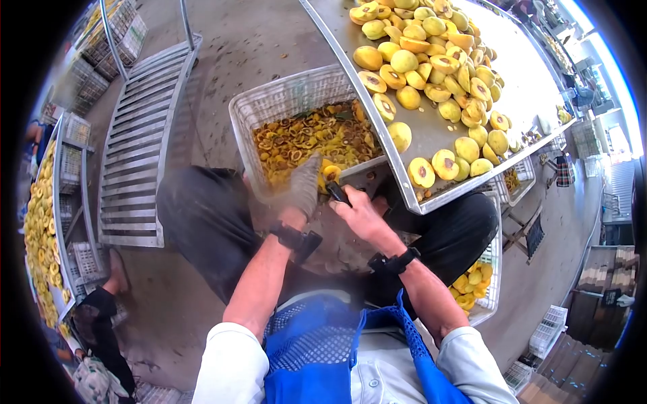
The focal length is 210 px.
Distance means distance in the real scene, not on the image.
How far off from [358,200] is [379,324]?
24.5 centimetres

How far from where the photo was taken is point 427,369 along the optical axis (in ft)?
0.546

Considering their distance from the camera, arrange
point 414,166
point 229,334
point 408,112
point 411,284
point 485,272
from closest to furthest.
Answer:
point 229,334 → point 411,284 → point 414,166 → point 408,112 → point 485,272

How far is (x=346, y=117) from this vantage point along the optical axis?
32.07 inches

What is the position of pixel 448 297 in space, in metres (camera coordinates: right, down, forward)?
(0.215, 0.168, 0.315)

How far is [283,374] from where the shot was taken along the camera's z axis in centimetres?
18.8

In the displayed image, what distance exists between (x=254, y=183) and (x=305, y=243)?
0.236 meters

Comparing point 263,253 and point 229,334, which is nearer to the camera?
point 229,334

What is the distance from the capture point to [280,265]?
35.0cm

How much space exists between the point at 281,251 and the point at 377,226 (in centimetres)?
17.8

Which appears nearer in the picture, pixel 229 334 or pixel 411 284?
pixel 229 334

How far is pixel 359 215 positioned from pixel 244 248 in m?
0.221

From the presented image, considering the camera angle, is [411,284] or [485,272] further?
[485,272]

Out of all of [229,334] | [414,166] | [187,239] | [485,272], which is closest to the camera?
[229,334]

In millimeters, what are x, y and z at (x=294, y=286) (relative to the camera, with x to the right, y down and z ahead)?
(-81, 166, 407)

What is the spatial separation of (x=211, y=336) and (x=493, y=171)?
0.699 metres

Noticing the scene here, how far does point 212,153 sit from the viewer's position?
76.5cm

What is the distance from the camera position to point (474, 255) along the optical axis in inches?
14.75

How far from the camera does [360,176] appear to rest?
0.817 meters

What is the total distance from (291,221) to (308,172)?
0.327 ft

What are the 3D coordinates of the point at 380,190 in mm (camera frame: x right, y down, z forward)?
(194, -70, 821)

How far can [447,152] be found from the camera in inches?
15.96

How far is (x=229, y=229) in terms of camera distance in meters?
0.327
